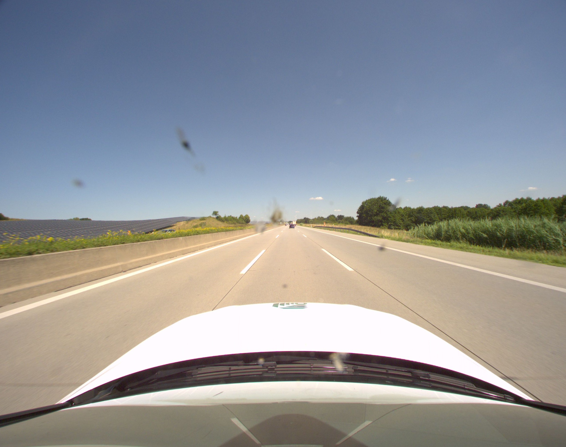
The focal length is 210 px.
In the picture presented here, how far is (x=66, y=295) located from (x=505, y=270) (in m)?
11.6

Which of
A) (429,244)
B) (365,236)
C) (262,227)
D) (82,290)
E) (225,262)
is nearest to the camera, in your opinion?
(82,290)

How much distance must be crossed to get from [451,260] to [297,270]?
20.2ft

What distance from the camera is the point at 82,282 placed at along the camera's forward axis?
578 cm

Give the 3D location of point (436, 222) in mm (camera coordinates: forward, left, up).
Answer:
(20251, -14329, -6)

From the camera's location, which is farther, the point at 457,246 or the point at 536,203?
the point at 536,203

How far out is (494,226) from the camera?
43.9 ft

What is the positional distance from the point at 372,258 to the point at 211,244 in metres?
11.3

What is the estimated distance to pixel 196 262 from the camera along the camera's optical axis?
8.75 meters

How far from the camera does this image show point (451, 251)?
10.6 metres

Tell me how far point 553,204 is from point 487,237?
347 feet

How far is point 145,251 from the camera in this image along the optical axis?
28.1 feet

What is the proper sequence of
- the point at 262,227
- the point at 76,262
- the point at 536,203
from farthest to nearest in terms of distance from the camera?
the point at 536,203 > the point at 262,227 > the point at 76,262

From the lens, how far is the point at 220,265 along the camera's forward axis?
7.95m

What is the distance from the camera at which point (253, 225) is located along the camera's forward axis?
39.9 metres

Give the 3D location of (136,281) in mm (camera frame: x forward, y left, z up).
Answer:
(5837, 4145, -1624)

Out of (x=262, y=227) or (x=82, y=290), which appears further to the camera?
(x=262, y=227)

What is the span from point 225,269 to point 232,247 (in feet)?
23.6

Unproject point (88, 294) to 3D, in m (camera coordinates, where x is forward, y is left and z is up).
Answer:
(4.80, 4.49, -1.61)

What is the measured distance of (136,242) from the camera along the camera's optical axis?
827cm

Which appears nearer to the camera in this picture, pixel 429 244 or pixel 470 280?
pixel 470 280

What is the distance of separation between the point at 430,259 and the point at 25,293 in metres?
12.1

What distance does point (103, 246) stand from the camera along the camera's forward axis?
6.68 m
